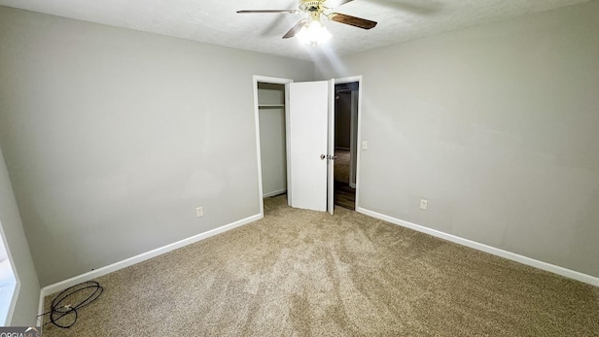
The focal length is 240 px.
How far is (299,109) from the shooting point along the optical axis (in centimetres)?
353

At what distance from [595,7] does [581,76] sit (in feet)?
1.63

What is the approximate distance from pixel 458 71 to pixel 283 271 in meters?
2.73

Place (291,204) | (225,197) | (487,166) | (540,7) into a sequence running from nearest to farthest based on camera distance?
1. (540,7)
2. (487,166)
3. (225,197)
4. (291,204)

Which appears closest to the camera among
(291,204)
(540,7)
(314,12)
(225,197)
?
(314,12)

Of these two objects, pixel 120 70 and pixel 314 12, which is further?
pixel 120 70

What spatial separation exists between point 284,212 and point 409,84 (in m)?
2.47

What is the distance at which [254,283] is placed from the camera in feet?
7.11

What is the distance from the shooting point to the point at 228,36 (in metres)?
2.45

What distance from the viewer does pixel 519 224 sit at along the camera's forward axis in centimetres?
234

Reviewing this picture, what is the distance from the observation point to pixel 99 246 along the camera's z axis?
2.28m

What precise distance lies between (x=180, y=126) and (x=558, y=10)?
3.56 metres

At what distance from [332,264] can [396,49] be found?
2.61 metres

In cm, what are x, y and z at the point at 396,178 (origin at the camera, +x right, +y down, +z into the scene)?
(129, 13, 316)

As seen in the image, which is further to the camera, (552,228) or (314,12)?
(552,228)

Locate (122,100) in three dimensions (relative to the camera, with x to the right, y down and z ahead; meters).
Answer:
(-1.65, -0.63, 2.21)

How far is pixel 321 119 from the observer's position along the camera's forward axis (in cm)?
342

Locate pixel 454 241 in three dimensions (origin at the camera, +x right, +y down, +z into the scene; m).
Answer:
(1.81, 0.85, 2.76)

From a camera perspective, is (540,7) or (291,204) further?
(291,204)

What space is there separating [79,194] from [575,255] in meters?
4.47

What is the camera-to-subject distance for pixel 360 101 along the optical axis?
333cm

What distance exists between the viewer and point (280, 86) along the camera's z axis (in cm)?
413

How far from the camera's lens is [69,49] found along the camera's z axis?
6.38 ft
